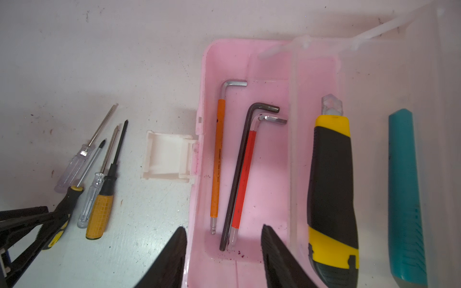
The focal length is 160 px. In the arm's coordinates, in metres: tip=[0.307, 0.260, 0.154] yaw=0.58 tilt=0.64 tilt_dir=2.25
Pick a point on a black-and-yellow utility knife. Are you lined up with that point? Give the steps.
Black-and-yellow utility knife: at (331, 186)
Spot straight below the gripper: (227, 198)
Offset right in the picture ≈ 0.094 m
Offset up in the picture ≈ 0.022 m
Picture right, in the arm's axes = (cos(yaw), sin(yaw)) = (cos(0.58), sin(0.58)) = (0.836, 0.548)
Picture up, in the arm's axes = (-sin(yaw), cos(yaw)) = (-0.548, 0.836)
Move = offset right · picture right + offset up · picture up = 0.094 · (0.836, 0.548) + 0.022 · (-0.548, 0.836) = (0.067, 0.070) m
Target = tip + move = (0.307, 0.260) + (0.067, 0.070) = (0.374, 0.330) m
Length of the move = √(0.067² + 0.070²) = 0.097 m
Lined up (within 0.02 m)? 0.097 ≥ 0.02, so no
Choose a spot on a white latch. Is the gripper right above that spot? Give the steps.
White latch: at (168, 159)
Spot straight below the gripper: (227, 198)
Offset right in the picture ≈ -0.063 m
Offset up in the picture ≈ 0.047 m
Picture right, in the arm's axes = (cos(yaw), sin(yaw)) = (cos(0.58), sin(0.58)) = (0.836, 0.548)
Picture up, in the arm's axes = (-sin(yaw), cos(yaw)) = (-0.548, 0.836)
Move = offset right · picture right + offset up · picture up = -0.063 · (0.836, 0.548) + 0.047 · (-0.548, 0.836) = (-0.078, 0.005) m
Target = tip + move = (0.307, 0.260) + (-0.078, 0.005) = (0.229, 0.265) m
Length of the move = √((-0.078)² + 0.005²) = 0.078 m
Lined up (within 0.02 m)? 0.078 ≥ 0.02, so no
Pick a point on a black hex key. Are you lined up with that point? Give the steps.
Black hex key: at (237, 179)
Spot straight below the gripper: (227, 198)
Offset right in the picture ≈ 0.014 m
Offset up in the picture ≈ 0.025 m
Picture right, in the arm's axes = (cos(yaw), sin(yaw)) = (cos(0.58), sin(0.58)) = (0.836, 0.548)
Picture up, in the arm's axes = (-sin(yaw), cos(yaw)) = (-0.548, 0.836)
Move = offset right · picture right + offset up · picture up = 0.014 · (0.836, 0.548) + 0.025 · (-0.548, 0.836) = (-0.002, 0.029) m
Target = tip + move = (0.307, 0.260) + (-0.002, 0.029) = (0.305, 0.289) m
Length of the move = √((-0.002)² + 0.029²) = 0.029 m
Lined up (within 0.02 m)? 0.029 ≥ 0.02, so no
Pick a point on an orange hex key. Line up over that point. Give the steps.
Orange hex key: at (217, 159)
Spot straight below the gripper: (227, 198)
Offset right in the picture ≈ -0.013 m
Offset up in the picture ≈ 0.051 m
Picture right, in the arm's axes = (cos(yaw), sin(yaw)) = (cos(0.58), sin(0.58)) = (0.836, 0.548)
Picture up, in the arm's axes = (-sin(yaw), cos(yaw)) = (-0.548, 0.836)
Move = offset right · picture right + offset up · picture up = -0.013 · (0.836, 0.548) + 0.051 · (-0.548, 0.836) = (-0.039, 0.036) m
Target = tip + move = (0.307, 0.260) + (-0.039, 0.036) = (0.268, 0.296) m
Length of the move = √((-0.039)² + 0.036²) = 0.053 m
Lined up already (within 0.02 m)? 0.053 ≥ 0.02, so no
